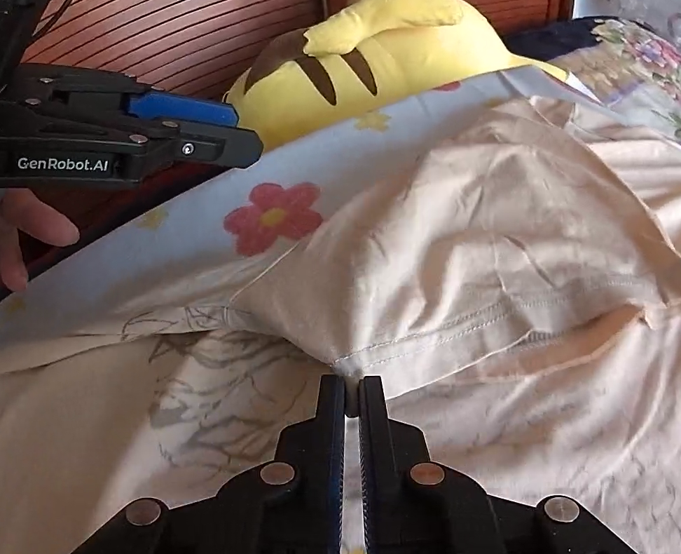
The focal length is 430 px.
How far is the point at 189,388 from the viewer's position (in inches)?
5.71

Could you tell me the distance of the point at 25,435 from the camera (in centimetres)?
13.7

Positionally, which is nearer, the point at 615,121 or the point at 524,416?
the point at 524,416

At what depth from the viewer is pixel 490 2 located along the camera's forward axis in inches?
31.25

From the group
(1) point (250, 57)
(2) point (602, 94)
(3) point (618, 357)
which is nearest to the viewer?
(3) point (618, 357)

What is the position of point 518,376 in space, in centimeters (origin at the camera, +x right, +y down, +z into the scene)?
(6.2, 3.5, 14.1)

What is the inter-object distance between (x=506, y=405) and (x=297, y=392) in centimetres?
7.2

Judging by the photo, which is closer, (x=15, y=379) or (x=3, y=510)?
(x=3, y=510)

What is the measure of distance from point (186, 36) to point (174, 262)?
62.4cm

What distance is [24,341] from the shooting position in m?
0.160

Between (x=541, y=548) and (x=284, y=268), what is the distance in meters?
0.118

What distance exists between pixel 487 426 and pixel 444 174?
10.2 cm

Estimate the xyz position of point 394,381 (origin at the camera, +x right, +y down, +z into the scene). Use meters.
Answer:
(0.016, 0.031, 0.128)

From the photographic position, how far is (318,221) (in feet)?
0.641

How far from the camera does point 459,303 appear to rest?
142mm

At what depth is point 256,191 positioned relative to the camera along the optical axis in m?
0.209

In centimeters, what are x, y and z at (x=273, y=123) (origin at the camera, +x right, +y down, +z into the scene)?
(-6.3, -14.4, 39.0)

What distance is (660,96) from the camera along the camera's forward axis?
25.09 inches

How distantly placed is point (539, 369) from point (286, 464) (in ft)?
0.339

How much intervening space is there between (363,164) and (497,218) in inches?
3.11

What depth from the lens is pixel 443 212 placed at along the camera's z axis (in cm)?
16.7

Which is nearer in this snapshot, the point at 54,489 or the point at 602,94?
the point at 54,489

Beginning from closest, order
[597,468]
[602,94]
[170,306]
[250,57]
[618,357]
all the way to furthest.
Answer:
[597,468] < [618,357] < [170,306] < [602,94] < [250,57]
